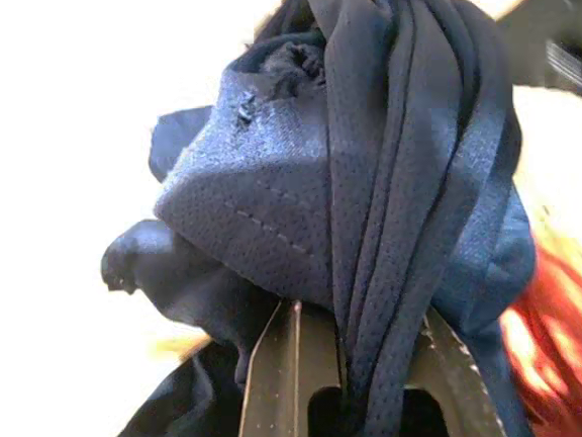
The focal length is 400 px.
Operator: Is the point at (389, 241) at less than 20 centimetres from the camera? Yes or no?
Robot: yes
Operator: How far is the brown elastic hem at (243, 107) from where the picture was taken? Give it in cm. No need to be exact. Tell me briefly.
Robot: I can't tell, because I don't see any brown elastic hem.
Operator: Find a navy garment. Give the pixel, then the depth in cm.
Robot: (383, 181), 9 centimetres
